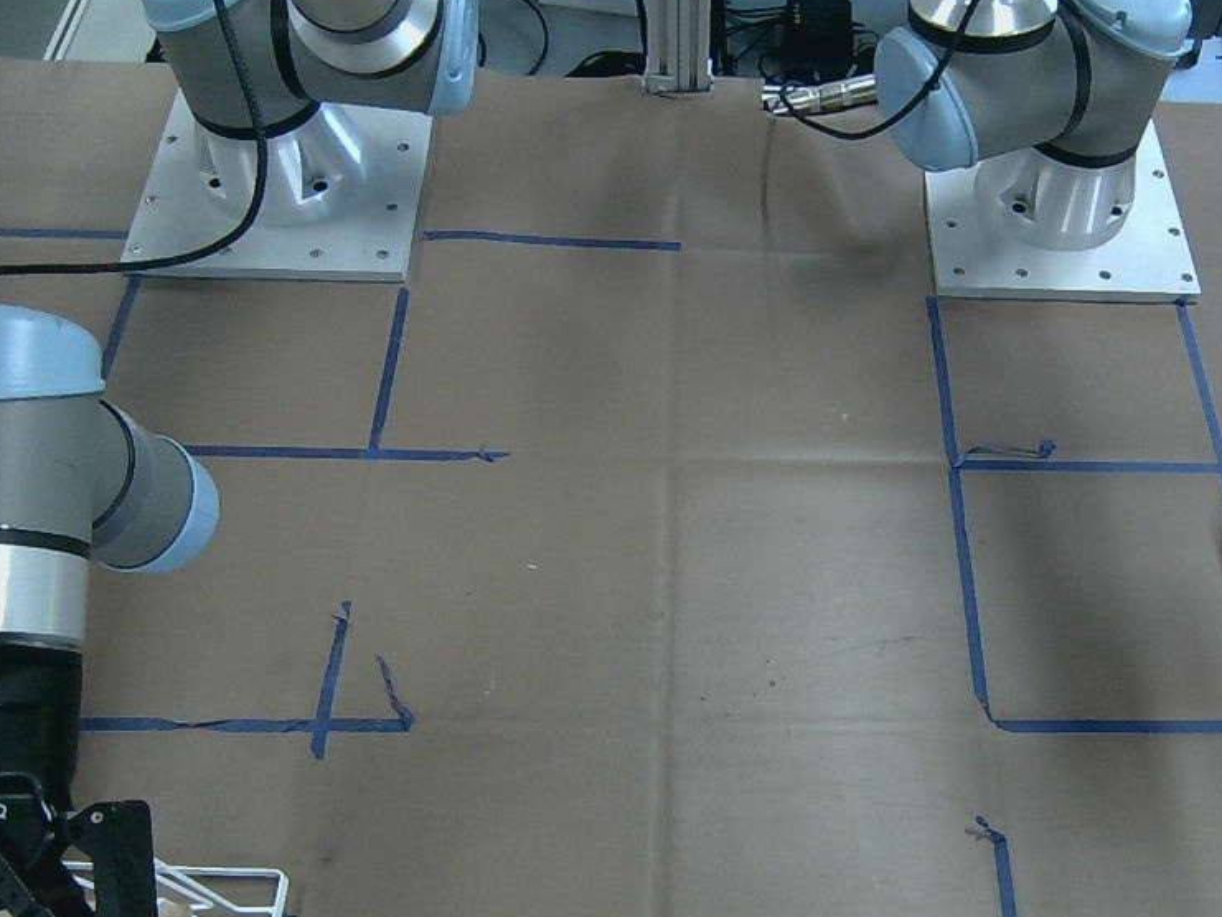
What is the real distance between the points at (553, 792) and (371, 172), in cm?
64.3
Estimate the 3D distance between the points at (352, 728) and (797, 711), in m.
0.328
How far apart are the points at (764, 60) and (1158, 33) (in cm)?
148.0
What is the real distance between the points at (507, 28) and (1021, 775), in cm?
201.4
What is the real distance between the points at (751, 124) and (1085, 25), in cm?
35.4
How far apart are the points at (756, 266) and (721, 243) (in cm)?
4.4
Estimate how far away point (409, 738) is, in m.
0.839
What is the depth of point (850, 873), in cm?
80.5
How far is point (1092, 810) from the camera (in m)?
0.837
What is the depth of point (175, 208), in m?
1.075
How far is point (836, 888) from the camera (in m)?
0.800
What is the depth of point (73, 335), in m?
0.527
